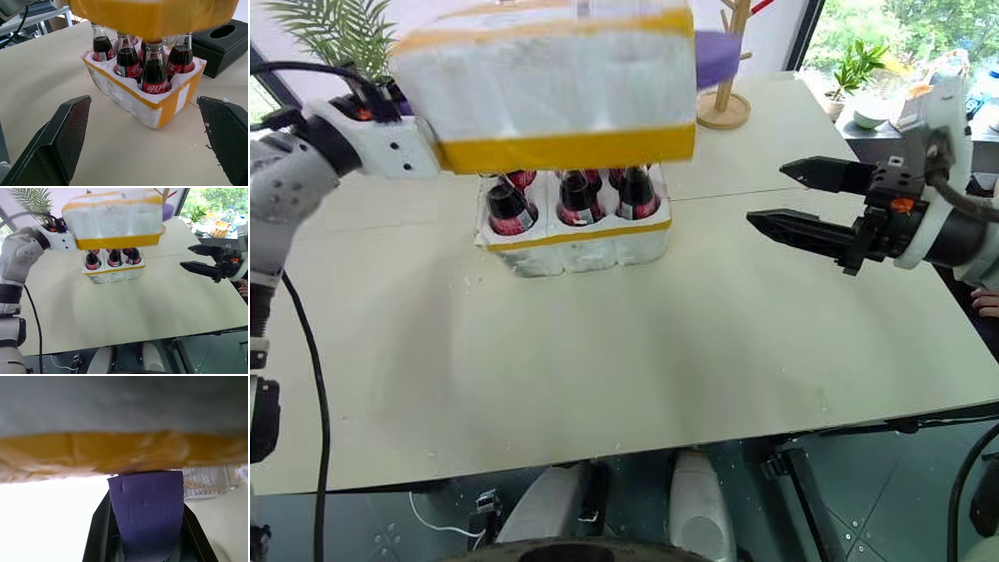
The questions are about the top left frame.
Out of the black tissue box seen at 223,42 and the surface at 115,81, closest to the camera is the surface at 115,81.
The camera's distance to the surface at 203,61 comes out to 31.7 centimeters.
As for the surface at 175,96 and the surface at 70,125, the farther away is the surface at 175,96.
The image puts the surface at 217,131 at a depth of 7.9 centimeters.
From the viewpoint of this photo, the surface at 230,33 is 44.5 centimeters away.
Along the camera's viewing axis, the surface at 154,79 is 26.0 centimeters out.
